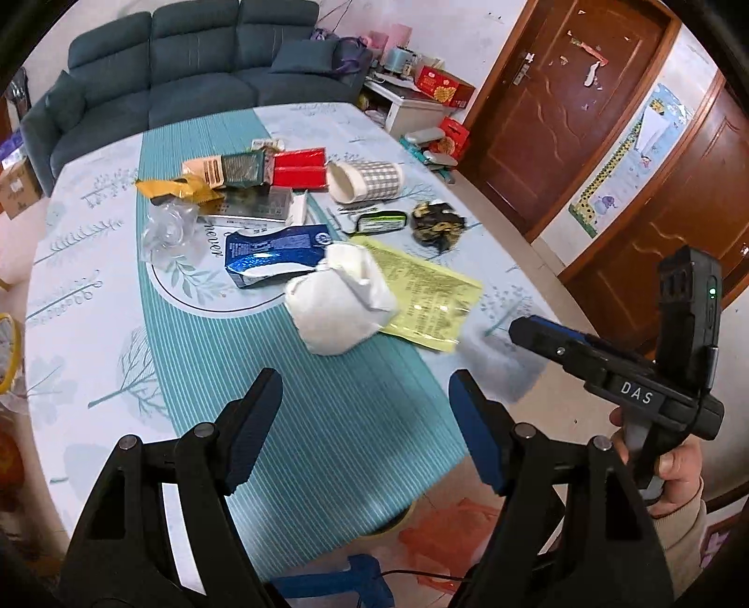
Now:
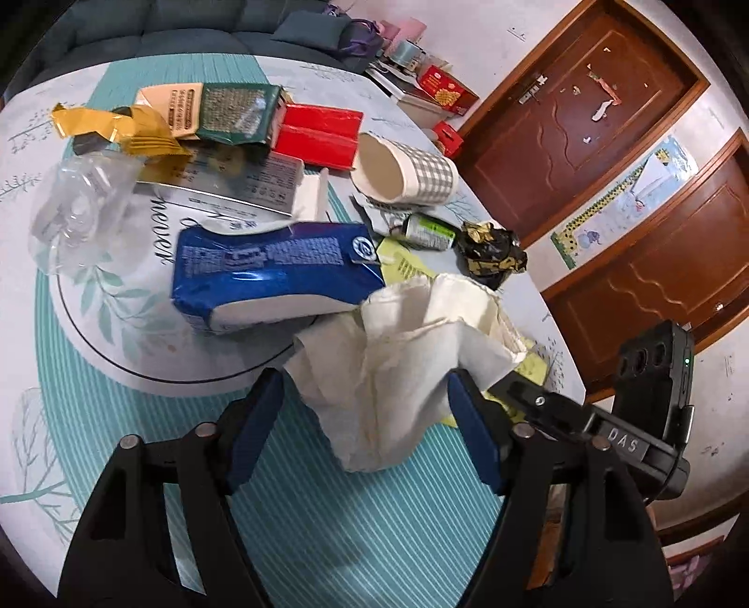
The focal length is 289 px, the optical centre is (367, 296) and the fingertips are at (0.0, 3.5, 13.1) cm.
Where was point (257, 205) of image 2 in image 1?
[266, 219]
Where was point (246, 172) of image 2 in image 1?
[257, 201]
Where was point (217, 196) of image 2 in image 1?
[242, 217]
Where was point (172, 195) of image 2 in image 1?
[216, 221]
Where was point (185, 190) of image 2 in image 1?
[223, 217]
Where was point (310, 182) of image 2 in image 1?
[298, 200]
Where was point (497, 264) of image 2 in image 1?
[431, 229]
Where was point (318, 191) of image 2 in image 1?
[303, 205]
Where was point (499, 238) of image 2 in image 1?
[434, 210]
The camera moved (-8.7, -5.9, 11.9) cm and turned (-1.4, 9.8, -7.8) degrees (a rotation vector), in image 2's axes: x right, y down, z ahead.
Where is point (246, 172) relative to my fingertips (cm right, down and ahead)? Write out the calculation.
Same point in image 1: (257, 201)
Lens distortion: significant, but it mostly cancels in the depth
With the camera's turn undone = (257, 201) rotated by (1.4, -9.8, 7.8) degrees = (211, 166)
Parallax in x = 211 - 246 = -35 px
Pixels from centre = 211 - 367 = -156 px
Depth = (focal length × move right - pixels from centre × move ahead) / parallax = (289 × (-8.7) - (-156) × 11.9) / (-35) = (-2514.3 - (-1856.4)) / (-35) = -657.9 / (-35) = 18.8 cm
Right of the camera ≈ -9.0 cm
Down from the camera ≈ -9.3 cm
Offset = (right, down, depth) - fingertips = (-9.0, -9.3, 18.8) - (0.0, 3.5, 13.1) = (-9.0, -12.8, 5.7) cm
Between the fingers? no
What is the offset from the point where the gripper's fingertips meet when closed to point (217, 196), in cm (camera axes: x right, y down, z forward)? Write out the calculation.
Same point in image 1: (242, 217)
Lens distortion: significant, but it mostly cancels in the depth
With the camera's turn undone = (242, 217) rotated by (1.4, -9.8, 7.8) degrees = (191, 180)
Parallax in x = 191 - 217 = -26 px
Pixels from centre = 191 - 367 = -176 px
Depth = (focal length × move right - pixels from centre × move ahead) / parallax = (289 × (-8.7) - (-176) × 11.9) / (-26) = (-2514.3 - (-2094.4)) / (-26) = -419.9 / (-26) = 16.1 cm
Right of the camera ≈ -9.7 cm
Down from the camera ≈ -6.5 cm
Offset = (right, down, depth) - fingertips = (-9.7, -6.5, 16.1) - (0.0, 3.5, 13.1) = (-9.7, -10.0, 3.0) cm
Between the fingers? no
